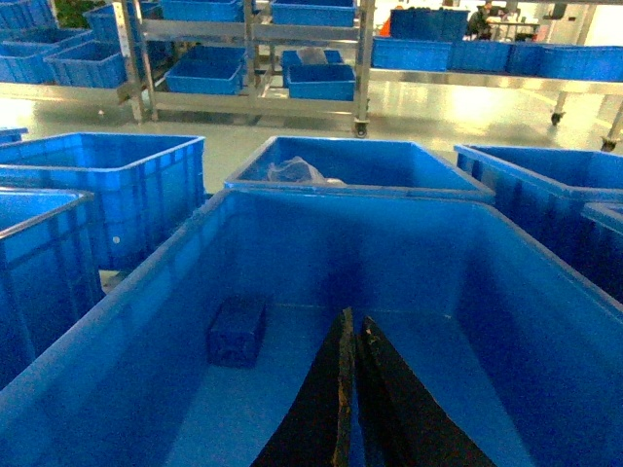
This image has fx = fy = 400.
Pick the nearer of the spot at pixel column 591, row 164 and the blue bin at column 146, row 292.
blue bin at column 146, row 292
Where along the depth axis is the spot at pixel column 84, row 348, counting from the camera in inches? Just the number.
7.5
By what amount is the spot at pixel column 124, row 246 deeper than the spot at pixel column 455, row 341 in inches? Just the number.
5.5
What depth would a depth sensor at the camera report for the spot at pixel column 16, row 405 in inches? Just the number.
6.1
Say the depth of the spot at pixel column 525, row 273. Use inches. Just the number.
13.7
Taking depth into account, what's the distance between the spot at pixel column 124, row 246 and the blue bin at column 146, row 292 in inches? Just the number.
15.4
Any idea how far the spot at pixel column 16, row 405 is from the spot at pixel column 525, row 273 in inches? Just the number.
14.2
